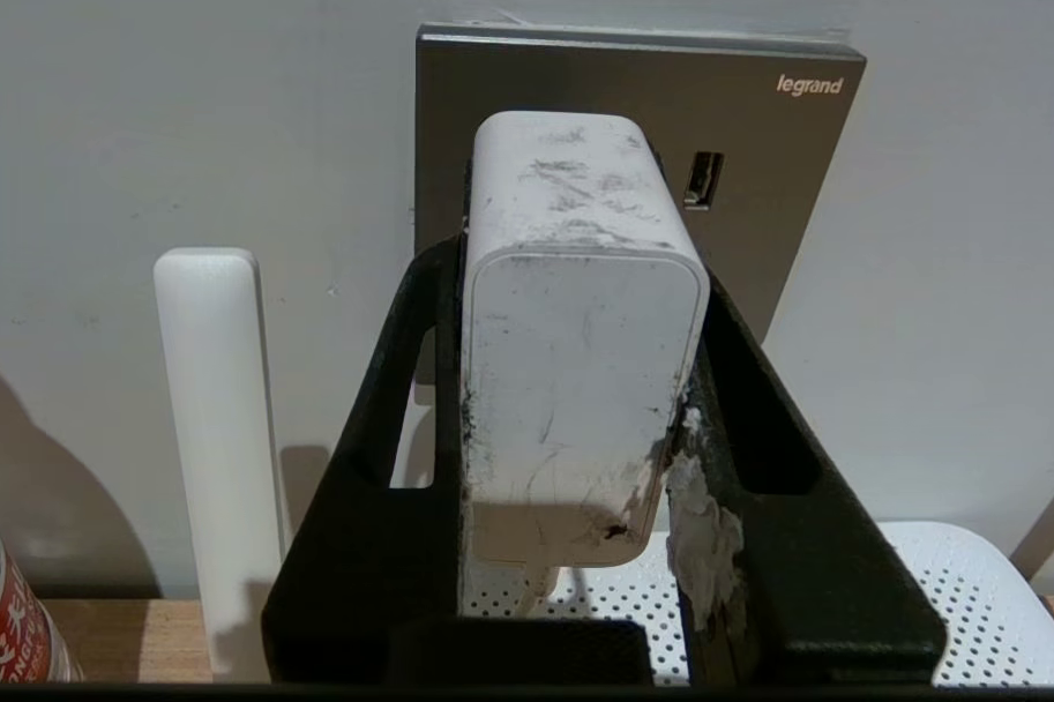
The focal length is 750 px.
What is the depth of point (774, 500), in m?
0.08
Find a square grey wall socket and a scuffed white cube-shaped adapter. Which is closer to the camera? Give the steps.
Square grey wall socket: at (768, 158), depth ~ 15.2 cm
Scuffed white cube-shaped adapter: at (583, 333), depth ~ 9.2 cm
Compare the depths: 9.2 < 15.2
Closer: scuffed white cube-shaped adapter
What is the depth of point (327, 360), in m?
0.20
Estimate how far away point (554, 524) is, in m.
0.11
